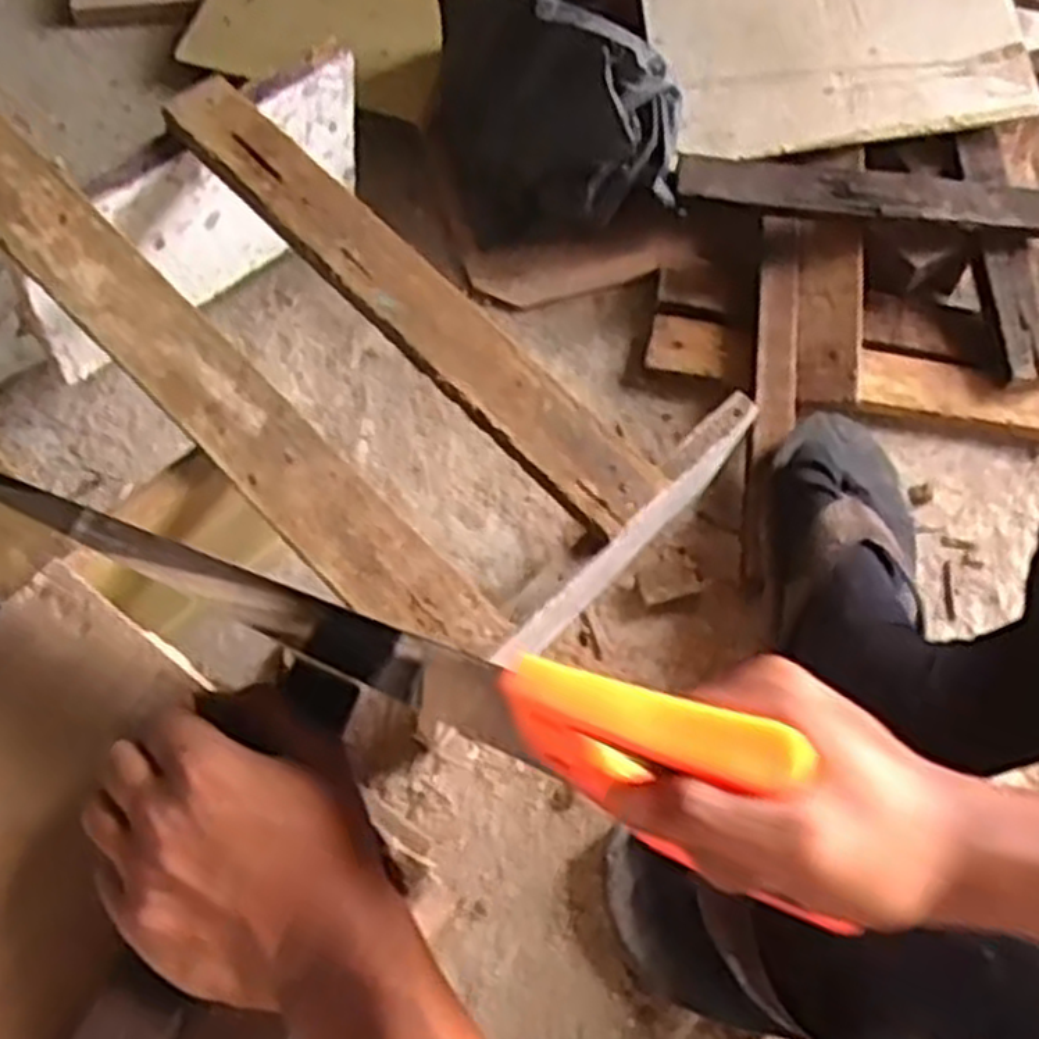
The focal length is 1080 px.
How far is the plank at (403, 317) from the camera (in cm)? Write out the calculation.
Opposite edges: (179, 93), (636, 512)
True span ≈ 34.4 cm
Apparent span = sqrt((636 - 179)^2 + (512 - 93)^2) = 620 px
Depth = focal length * true span / apparent span = 1080 * 34.4 / 620 = 59.9 cm
